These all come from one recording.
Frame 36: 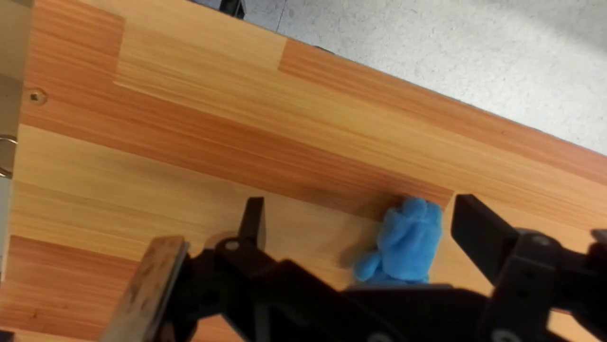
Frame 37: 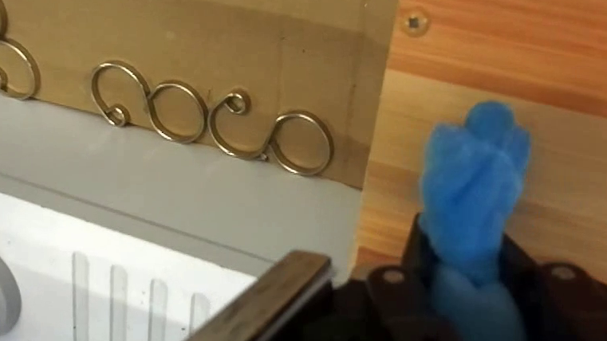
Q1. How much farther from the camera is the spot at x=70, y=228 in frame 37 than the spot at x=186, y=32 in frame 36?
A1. 0.092 m

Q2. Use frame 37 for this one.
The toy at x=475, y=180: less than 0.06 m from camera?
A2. no

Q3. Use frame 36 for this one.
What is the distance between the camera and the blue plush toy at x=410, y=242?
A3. approx. 0.174 m

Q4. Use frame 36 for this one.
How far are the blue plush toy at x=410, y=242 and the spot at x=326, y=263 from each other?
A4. approx. 0.058 m

